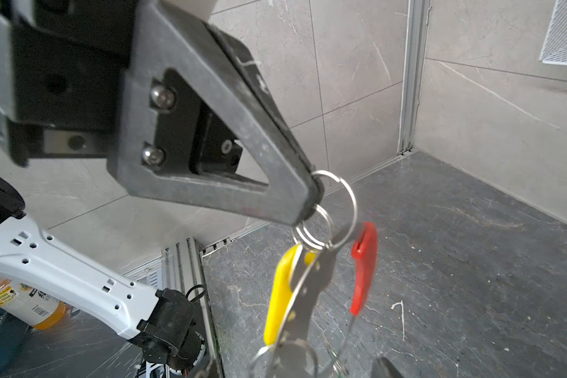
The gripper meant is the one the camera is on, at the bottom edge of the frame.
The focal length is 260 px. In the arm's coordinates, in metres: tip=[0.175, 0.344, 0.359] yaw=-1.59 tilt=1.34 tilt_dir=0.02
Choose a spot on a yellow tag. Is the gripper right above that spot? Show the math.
Yellow tag: pixel (281, 294)
Going straight down, the gripper lands at: (291, 368)
Offset right in the image ≈ 0.000 m
Offset up in the image ≈ 0.015 m
Image right, in the arm's axes = (cos(yaw), sin(yaw)) = (cos(-1.59), sin(-1.59)) = (-0.019, -1.000)
Image up, in the arm's axes = (-sin(yaw), cos(yaw)) = (1.000, -0.019)
Move = offset right × image right + offset up × image up = 0.000 × (-0.019, -1.000) + 0.015 × (1.000, -0.019) = (0.015, 0.000) m
Goal = tip + move = (0.175, 0.344) + (0.015, 0.000) = (0.190, 0.344) m
Distance to move = √(0.015² + 0.000²) = 0.015 m
Lined up (within 0.02 m)? 0.015 < 0.02, so yes
